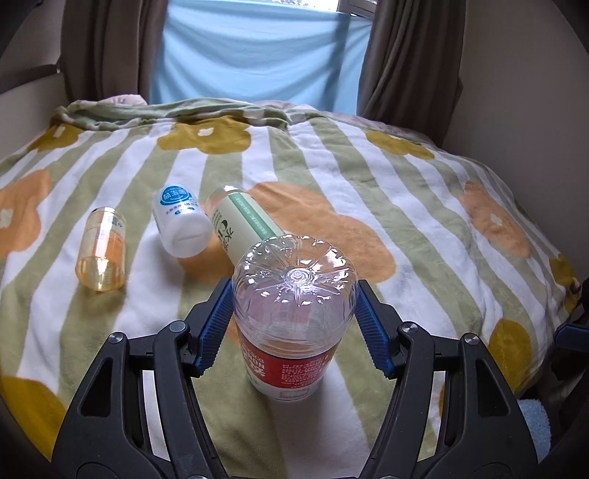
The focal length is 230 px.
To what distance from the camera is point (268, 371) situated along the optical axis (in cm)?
10.8

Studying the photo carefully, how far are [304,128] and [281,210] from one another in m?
0.377

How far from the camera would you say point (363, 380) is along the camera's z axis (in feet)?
0.498

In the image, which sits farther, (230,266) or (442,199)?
(442,199)

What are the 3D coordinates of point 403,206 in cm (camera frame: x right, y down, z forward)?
(21.0, -3.8, 40.1)

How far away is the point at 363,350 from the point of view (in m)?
0.176

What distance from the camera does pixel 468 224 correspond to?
14.59 inches

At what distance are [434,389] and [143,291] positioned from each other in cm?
30.3

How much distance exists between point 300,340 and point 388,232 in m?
0.278

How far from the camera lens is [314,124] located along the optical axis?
0.622 meters

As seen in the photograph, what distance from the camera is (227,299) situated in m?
0.098

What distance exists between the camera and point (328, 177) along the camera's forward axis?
1.437 ft

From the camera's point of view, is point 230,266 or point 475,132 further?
point 475,132

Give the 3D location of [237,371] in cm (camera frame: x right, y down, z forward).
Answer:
(-4.5, 11.7, 15.2)

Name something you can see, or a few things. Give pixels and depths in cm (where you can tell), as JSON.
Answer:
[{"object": "white bottle", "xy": [180, 221], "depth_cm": 21.0}, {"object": "striped floral blanket", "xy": [405, 228], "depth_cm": 33.9}, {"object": "orange clear cup", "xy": [101, 251]}, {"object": "green-labelled bottle", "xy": [239, 225], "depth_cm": 21.3}]

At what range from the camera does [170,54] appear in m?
0.733

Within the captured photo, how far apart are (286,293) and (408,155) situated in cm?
60.6

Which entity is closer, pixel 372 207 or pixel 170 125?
pixel 372 207
